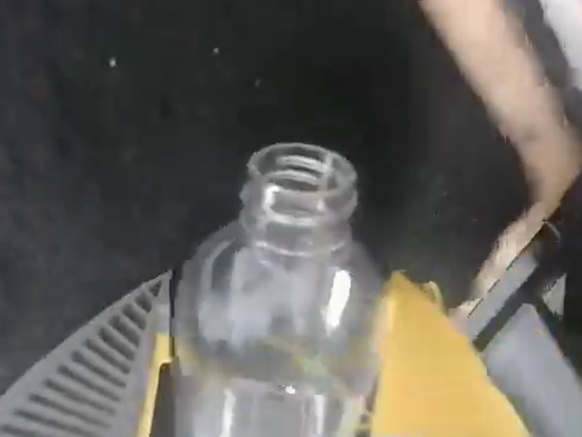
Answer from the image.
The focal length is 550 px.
Checking: how far is the surface at column 123, row 241 from my camera right now? Use mm. Just the number.
125
I wonder if the surface at column 485, row 308 is further away from the camera than the surface at column 254, row 113.
yes
Report the depth value at the surface at column 221, row 53. Use mm. Just the number.
104
Give the depth of the surface at column 324, row 58 relative to the camera. Use mm. Just the number.
106
Let me know the depth of the surface at column 360, row 195. Use mm. Just the number.
124
distance camera the surface at column 444, row 117
Use mm. Just the number.
115
